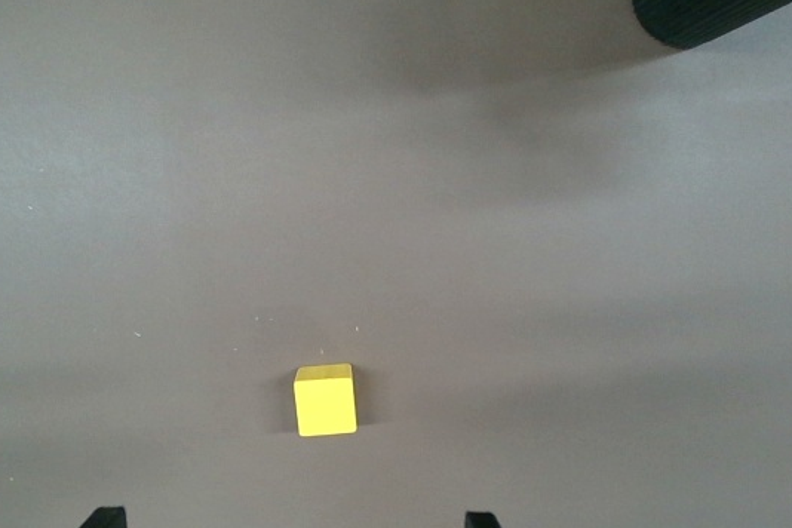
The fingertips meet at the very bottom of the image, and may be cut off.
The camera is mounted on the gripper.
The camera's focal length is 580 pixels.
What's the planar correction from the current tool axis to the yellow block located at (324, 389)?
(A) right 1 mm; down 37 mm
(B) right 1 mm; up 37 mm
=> A
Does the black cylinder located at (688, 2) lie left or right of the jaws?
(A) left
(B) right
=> B
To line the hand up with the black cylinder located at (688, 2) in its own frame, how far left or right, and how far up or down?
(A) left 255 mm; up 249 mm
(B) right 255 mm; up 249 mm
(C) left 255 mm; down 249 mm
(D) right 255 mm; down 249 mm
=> B
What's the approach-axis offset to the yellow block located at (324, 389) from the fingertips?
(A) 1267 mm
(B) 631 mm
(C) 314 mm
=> C
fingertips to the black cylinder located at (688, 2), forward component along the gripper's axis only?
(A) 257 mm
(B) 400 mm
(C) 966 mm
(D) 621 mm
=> A
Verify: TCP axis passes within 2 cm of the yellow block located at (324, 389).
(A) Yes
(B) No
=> B
